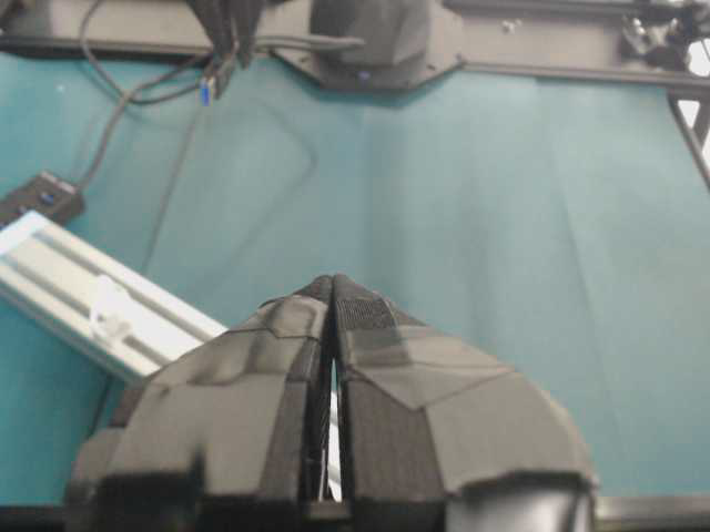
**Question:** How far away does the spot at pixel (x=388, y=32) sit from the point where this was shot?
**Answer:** 67.0 cm

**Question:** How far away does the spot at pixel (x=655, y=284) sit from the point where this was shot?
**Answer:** 53.5 cm

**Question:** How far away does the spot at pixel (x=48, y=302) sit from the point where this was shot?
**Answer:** 46.8 cm

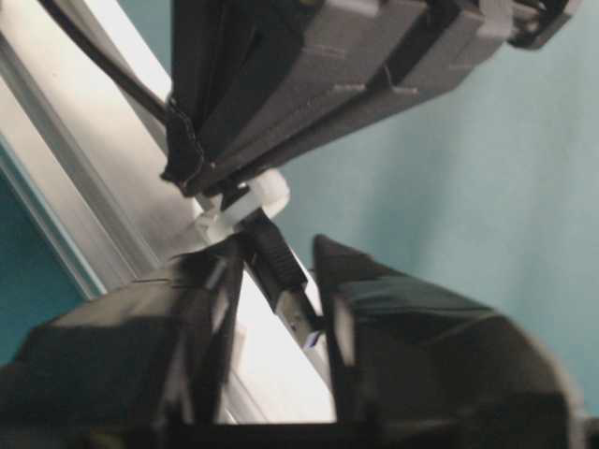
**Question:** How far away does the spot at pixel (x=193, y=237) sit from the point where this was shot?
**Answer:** 18.5 cm

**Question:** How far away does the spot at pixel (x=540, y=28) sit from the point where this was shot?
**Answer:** 15.0 cm

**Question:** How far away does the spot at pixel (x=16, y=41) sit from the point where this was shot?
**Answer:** 18.1 cm

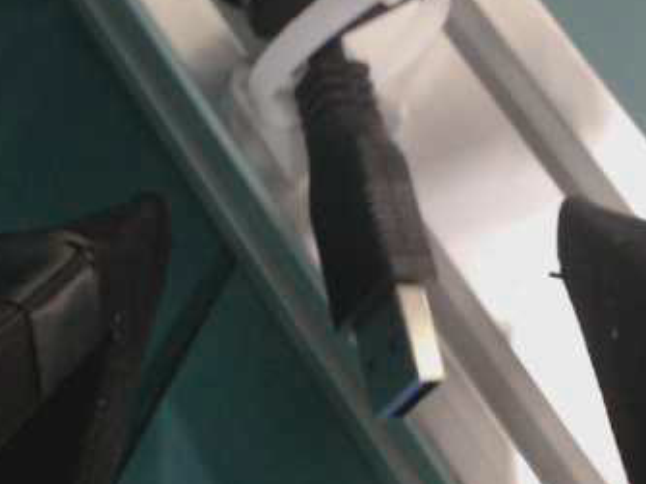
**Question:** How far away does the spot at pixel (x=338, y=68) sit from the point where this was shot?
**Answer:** 14.7 cm

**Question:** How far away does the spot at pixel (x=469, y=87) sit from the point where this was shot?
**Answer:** 17.6 cm

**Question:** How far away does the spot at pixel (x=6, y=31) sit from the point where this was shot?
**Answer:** 19.9 cm

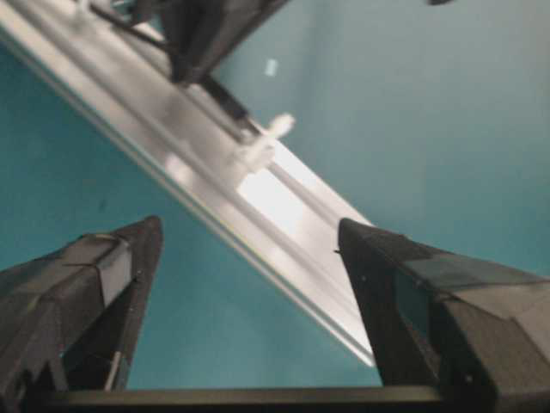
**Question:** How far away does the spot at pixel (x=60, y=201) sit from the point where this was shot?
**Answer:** 30.1 cm

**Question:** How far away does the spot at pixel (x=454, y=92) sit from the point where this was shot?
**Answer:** 39.1 cm

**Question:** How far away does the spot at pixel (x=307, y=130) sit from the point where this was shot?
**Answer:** 35.3 cm

